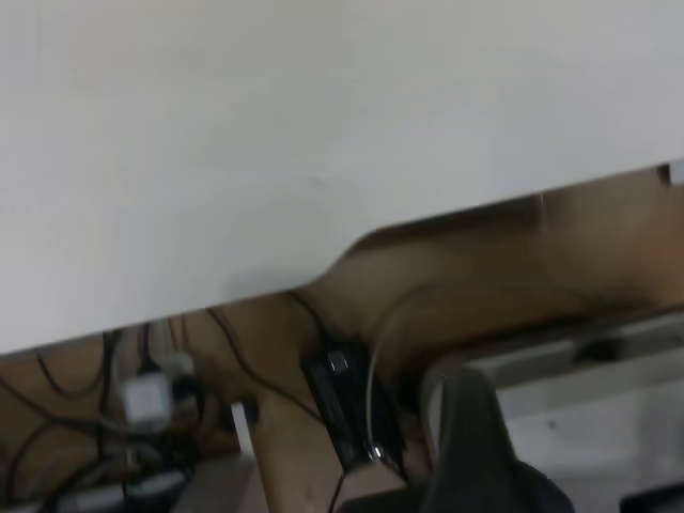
Find the distance between the point at x=68, y=309 and the camera. Use millimetres.
Answer: 427 mm.
What distance is the point at x=3, y=33 from the camera at? Use millimetres.
Answer: The point at x=3, y=33 sits about 417 mm away.
Distance of the point at x=631, y=57 from the lens? Use millimetres.
Answer: Approximately 429 mm.
Roughly how far is the point at x=631, y=57 from the point at x=19, y=120 in the actual scene? Use millimetres.
Answer: I'd say 394 mm.
